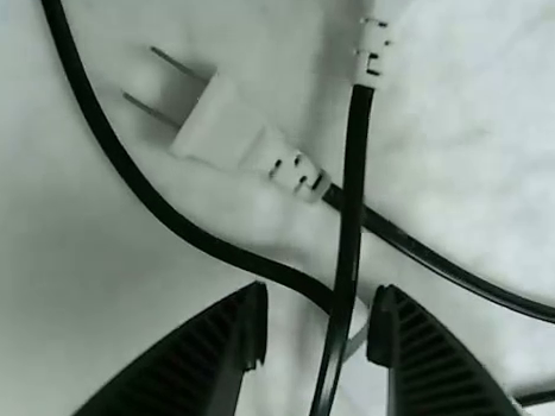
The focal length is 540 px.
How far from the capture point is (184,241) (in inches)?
5.69

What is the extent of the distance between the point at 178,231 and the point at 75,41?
0.176 ft

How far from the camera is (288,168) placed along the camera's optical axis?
139 mm

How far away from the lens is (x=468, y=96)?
13.9 cm

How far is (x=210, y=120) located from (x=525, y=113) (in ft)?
0.264

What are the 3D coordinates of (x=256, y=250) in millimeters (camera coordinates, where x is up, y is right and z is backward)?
(-11, -6, -146)

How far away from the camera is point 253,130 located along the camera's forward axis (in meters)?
0.137

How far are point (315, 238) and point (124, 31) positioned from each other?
2.82 inches

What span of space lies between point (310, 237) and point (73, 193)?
6.4cm

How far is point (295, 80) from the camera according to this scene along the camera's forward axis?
0.138 m

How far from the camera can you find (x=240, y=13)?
0.136m

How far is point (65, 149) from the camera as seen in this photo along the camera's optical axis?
14.1 cm

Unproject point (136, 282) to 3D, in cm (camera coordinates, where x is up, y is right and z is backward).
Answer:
(-2.0, -3.9, -14.8)

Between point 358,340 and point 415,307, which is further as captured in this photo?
point 358,340

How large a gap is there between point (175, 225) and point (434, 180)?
0.228 feet

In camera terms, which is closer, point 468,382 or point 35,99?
point 468,382

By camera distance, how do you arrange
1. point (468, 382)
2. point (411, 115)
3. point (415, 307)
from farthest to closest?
point (411, 115)
point (415, 307)
point (468, 382)

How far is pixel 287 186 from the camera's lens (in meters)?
0.141

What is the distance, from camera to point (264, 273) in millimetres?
145

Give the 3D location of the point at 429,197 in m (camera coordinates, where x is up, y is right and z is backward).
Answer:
(0.003, 0.041, -0.144)

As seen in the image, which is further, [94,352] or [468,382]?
[94,352]

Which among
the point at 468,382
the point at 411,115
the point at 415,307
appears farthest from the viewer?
the point at 411,115
